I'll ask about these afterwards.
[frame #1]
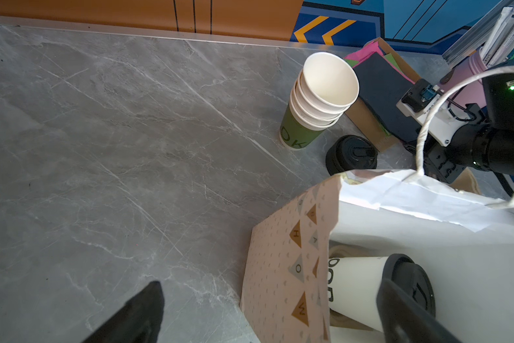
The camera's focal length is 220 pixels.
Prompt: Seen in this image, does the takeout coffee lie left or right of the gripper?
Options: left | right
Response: right

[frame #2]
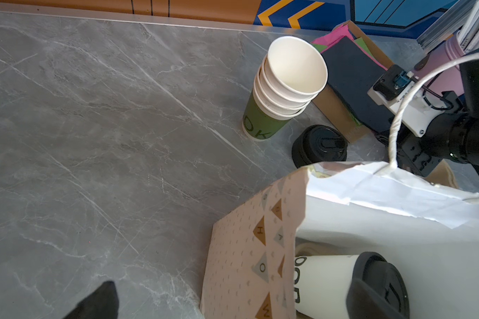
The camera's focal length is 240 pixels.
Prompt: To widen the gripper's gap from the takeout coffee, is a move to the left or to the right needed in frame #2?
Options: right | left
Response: left

